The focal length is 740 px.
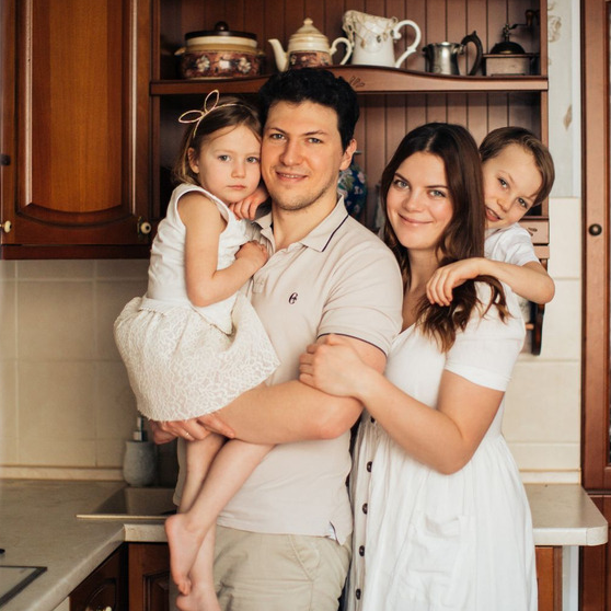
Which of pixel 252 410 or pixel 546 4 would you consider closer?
pixel 252 410

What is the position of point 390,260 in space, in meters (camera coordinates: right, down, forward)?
(0.17, -0.09, 1.48)

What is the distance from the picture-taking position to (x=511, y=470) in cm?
156

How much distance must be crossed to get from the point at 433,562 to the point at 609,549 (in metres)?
0.91

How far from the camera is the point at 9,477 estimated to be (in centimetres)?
230

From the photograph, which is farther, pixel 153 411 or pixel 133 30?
pixel 133 30

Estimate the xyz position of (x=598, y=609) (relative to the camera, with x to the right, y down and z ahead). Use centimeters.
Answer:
(82, 85, 207)

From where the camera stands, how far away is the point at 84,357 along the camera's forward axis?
7.54 ft

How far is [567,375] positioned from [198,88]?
4.32ft

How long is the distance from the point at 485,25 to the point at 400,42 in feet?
0.80

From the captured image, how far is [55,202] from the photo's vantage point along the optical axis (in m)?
1.87

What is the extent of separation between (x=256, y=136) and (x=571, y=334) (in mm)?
1137

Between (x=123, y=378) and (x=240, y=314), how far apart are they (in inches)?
36.9

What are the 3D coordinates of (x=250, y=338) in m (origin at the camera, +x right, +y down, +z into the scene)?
(-0.11, 0.06, 1.42)

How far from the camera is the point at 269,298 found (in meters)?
1.51

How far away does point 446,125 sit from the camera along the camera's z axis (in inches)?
61.2

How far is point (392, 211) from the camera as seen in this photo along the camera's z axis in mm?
1588

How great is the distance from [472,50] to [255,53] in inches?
25.6

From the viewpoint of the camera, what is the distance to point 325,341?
4.46ft

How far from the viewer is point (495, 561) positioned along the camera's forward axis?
147cm

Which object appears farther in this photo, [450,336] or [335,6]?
[335,6]
